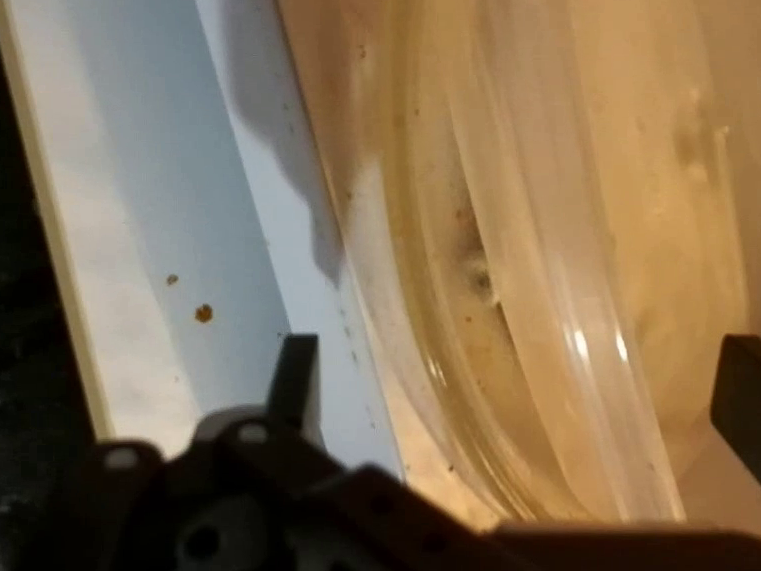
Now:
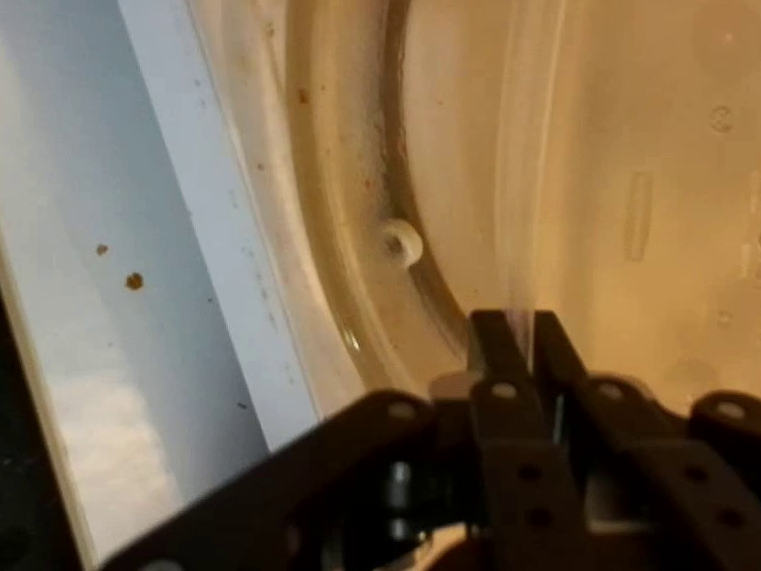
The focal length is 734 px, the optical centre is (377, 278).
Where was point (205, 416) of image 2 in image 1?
hidden
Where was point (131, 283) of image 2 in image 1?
[200, 315]
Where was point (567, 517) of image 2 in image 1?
on the gripper
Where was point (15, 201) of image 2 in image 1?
[87, 228]
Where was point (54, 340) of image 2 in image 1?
[121, 374]
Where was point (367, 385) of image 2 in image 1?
[454, 429]
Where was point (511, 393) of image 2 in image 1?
on the gripper
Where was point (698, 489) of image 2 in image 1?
on the gripper
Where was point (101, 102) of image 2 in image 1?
[176, 127]
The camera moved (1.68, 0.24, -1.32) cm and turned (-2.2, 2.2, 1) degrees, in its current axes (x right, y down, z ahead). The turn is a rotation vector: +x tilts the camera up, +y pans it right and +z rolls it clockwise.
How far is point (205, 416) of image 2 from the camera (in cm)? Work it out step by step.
In image 1: hidden, so can't triangulate
Estimated depth ~ 26.5 cm
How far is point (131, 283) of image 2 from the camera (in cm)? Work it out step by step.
In image 1: (200, 315)
Lens distortion: small
Corrected for the turn = (200, 315) rotated by (2.2, -2.2, -1) degrees = (171, 290)
Disparity in x = 171 - 131 = 40 px
Pixels from centre = 171 - 377 = -206 px
Depth = (focal length * move right - pixels from centre * move ahead) / disparity = (734 * 1.68 - (-206) * (-1.32)) / 40 = (1233.12 - 271.92) / 40 = 961.2 / 40 = 24.0 cm
